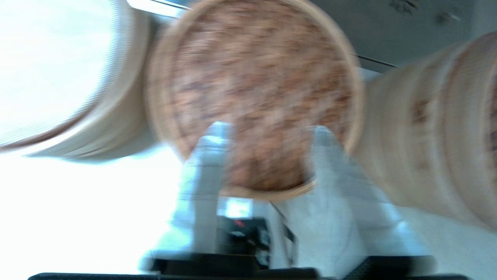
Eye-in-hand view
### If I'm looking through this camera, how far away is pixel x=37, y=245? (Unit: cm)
That's 37.6 cm.

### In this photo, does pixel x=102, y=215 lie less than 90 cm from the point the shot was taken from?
Yep

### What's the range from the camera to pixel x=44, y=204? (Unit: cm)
Approximately 37.9 cm.

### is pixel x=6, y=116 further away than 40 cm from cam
Nope

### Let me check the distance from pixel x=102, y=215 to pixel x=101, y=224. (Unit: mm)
The distance is about 13 mm.

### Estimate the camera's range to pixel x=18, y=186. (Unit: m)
About 0.373 m.

